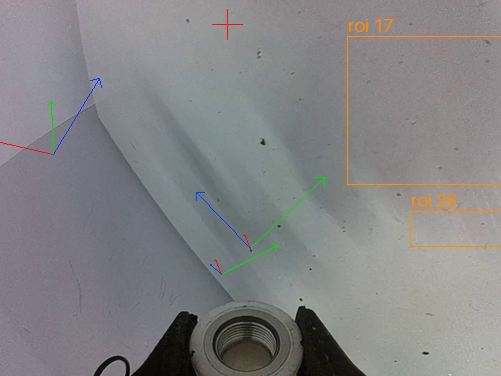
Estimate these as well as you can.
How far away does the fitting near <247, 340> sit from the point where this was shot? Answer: The depth is 8.4cm.
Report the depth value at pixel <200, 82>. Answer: It's roughly 16.9cm from the lens.
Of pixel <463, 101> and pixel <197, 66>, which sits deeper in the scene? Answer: Pixel <197, 66> is further away.
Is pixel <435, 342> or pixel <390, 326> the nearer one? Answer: Looks like pixel <435, 342>.
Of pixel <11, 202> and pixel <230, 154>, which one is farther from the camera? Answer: pixel <11, 202>
